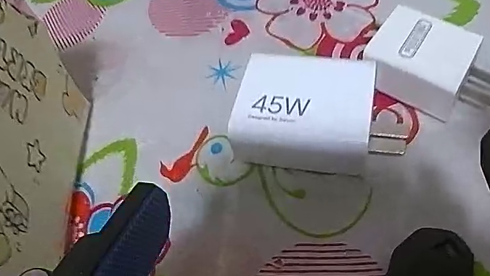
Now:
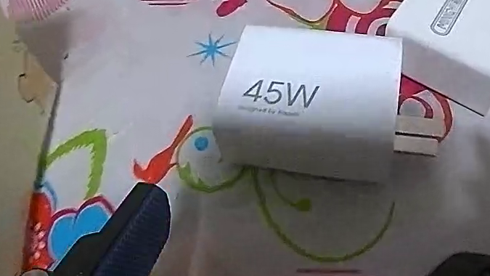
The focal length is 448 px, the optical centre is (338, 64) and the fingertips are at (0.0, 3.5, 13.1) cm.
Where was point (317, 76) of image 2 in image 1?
[309, 91]
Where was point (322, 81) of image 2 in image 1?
[313, 96]
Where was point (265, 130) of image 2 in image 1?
[269, 135]
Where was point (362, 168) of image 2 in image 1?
[345, 164]
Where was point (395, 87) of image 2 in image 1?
[370, 100]
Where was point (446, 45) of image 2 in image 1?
[411, 66]
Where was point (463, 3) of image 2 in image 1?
[426, 31]
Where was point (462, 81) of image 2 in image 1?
[425, 95]
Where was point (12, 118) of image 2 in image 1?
[58, 128]
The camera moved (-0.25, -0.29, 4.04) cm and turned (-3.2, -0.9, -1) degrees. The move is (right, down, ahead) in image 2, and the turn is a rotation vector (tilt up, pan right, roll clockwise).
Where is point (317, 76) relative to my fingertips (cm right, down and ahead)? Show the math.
Match in image 1: (309, 91)
Lens distortion: too large to triangulate
Estimated depth: about 14.0 cm
Right of the camera = (x - centre x) * depth / focal length = (317 - 338) * 14.0 / 448 = -0.7 cm
Down from the camera = (y - centre y) * depth / focal length = (76 - 64) * 14.0 / 448 = 0.4 cm
Offset = (right, down, depth) - fingertips = (-0.7, 0.4, 14.0) - (0.0, 3.5, 13.1) = (-0.7, -3.1, 0.9) cm
Between the fingers? no
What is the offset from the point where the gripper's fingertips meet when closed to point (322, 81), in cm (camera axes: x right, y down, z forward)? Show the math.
Match in image 1: (313, 96)
Lens distortion: too large to triangulate
Estimated depth: about 13.8 cm
Right of the camera = (x - centre x) * depth / focal length = (322 - 338) * 13.8 / 448 = -0.5 cm
Down from the camera = (y - centre y) * depth / focal length = (81 - 64) * 13.8 / 448 = 0.5 cm
Offset = (right, down, depth) - fingertips = (-0.5, 0.5, 13.8) - (0.0, 3.5, 13.1) = (-0.5, -3.0, 0.7) cm
Between the fingers? no
